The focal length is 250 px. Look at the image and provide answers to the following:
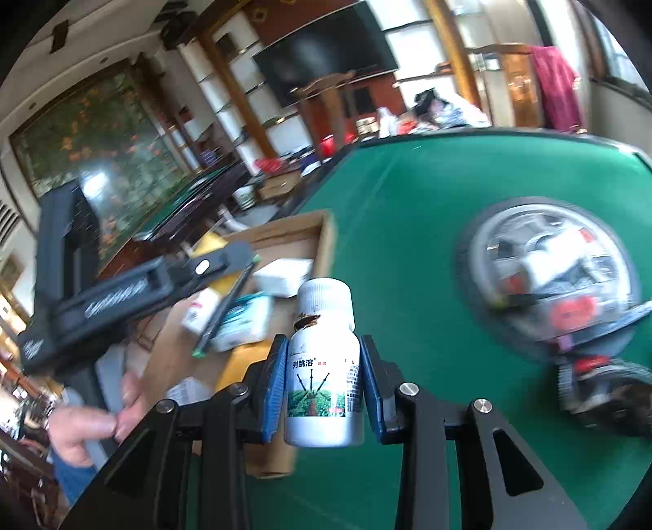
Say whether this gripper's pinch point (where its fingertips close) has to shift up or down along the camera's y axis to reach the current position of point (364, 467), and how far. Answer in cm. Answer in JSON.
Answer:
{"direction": "down", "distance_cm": 9.4}

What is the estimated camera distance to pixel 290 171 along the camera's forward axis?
2298 millimetres

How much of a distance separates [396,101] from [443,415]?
2301mm

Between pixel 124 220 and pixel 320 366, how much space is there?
10.334 feet

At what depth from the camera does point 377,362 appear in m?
0.097

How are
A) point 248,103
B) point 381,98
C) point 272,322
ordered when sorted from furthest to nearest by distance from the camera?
1. point 248,103
2. point 381,98
3. point 272,322

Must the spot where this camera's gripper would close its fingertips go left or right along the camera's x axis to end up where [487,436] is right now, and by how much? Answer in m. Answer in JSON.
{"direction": "right", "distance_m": 0.047}

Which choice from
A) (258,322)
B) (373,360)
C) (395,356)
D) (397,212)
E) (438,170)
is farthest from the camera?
(438,170)

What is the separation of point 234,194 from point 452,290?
3002 mm

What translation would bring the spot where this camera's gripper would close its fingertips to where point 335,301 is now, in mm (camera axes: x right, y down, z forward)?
(5, -24, -8)

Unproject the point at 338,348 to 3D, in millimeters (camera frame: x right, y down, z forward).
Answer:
(6, 31, 104)

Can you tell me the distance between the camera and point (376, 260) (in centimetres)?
27.8

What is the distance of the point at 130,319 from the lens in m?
0.098

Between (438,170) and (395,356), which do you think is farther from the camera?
(438,170)

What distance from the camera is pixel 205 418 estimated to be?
0.207 ft

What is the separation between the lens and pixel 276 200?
272.7 cm

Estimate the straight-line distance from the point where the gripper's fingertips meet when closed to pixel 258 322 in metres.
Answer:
0.117

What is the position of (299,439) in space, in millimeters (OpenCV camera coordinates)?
(-9, 64, 83)

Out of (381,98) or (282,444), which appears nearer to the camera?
(282,444)

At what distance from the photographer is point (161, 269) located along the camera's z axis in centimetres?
10.3

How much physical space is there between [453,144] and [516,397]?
1.604ft

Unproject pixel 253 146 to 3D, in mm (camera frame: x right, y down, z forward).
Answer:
(-840, -1559, 2652)

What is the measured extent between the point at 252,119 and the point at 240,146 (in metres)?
0.422

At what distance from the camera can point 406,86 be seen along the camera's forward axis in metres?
1.559

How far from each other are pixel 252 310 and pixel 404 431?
202 millimetres

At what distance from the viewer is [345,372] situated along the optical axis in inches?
3.86

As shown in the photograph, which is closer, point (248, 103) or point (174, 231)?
point (174, 231)
